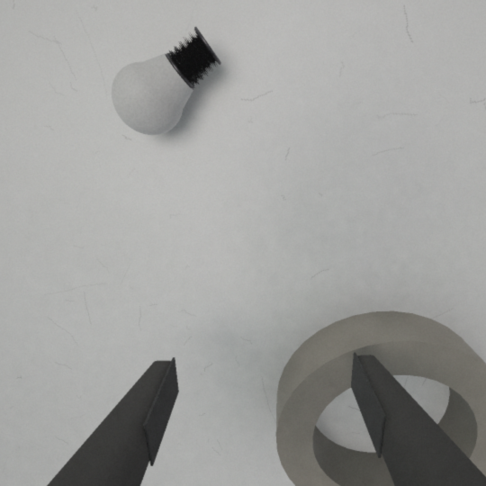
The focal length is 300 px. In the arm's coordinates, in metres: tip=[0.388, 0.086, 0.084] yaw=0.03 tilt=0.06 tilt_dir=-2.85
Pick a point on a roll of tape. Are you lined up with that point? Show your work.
Roll of tape: at (400, 355)
Spot straight below the gripper: (268, 318)
Gap right in the picture ≈ 0.057 m
Gap up in the picture ≈ -0.003 m
Picture right, in the arm's axes = (cos(yaw), sin(yaw)) = (cos(0.03), sin(0.03)) = (1.000, 0.030)
Picture up, in the arm's axes = (-sin(yaw), cos(yaw)) = (-0.030, 1.000)
Move = gap right · picture right + gap up · picture up = 0.057 · (1.000, 0.030) + (-0.003) · (-0.030, 1.000) = (0.057, -0.001) m
New position = tip + move = (0.388, 0.086) + (0.057, -0.001) = (0.445, 0.085) m
Distance to move = √(0.057² + (-0.001)²) = 0.057 m
Lined up (within 0.02 m)? 0.057 ≥ 0.02, so no
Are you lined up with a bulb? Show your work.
Bulb: at (161, 85)
Spot straight below the gripper: (268, 318)
Gap right in the picture ≈ -0.034 m
Gap up in the picture ≈ 0.102 m
Picture right, in the arm's axes = (cos(yaw), sin(yaw)) = (cos(0.03), sin(0.03)) = (1.000, 0.030)
Picture up, in the arm's axes = (-sin(yaw), cos(yaw)) = (-0.030, 1.000)
Move = gap right · picture right + gap up · picture up = -0.034 · (1.000, 0.030) + 0.102 · (-0.030, 1.000) = (-0.037, 0.101) m
New position = tip + move = (0.388, 0.086) + (-0.037, 0.101) = (0.351, 0.187) m
Distance to move = √((-0.037)² + 0.101²) = 0.108 m
Lined up (within 0.02 m)? 0.108 ≥ 0.02, so no
